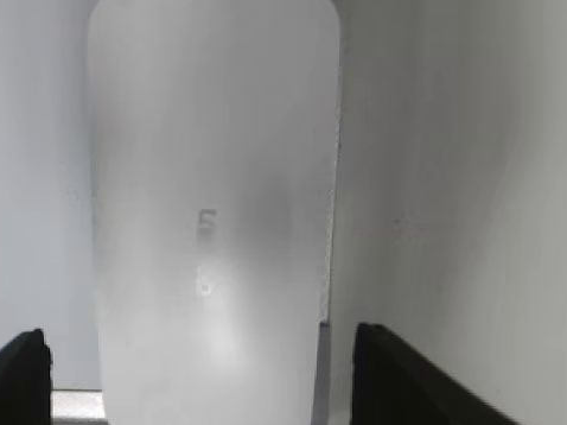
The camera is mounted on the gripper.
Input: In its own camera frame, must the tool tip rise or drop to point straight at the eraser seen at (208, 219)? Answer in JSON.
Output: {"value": "up"}
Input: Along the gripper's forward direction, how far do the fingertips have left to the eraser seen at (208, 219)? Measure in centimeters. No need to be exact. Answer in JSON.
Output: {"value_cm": 4}
